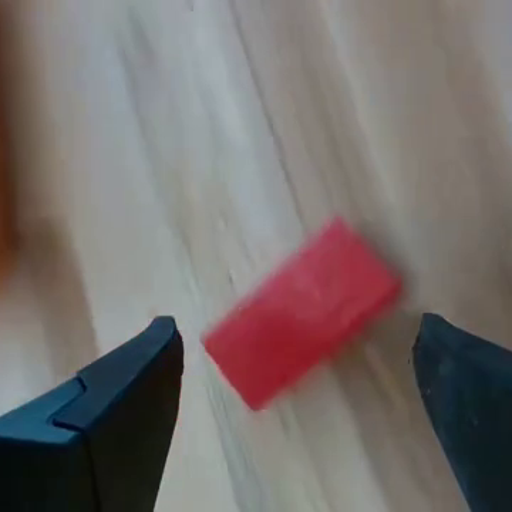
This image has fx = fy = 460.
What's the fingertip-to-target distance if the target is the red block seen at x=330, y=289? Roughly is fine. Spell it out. thirty-six millimetres
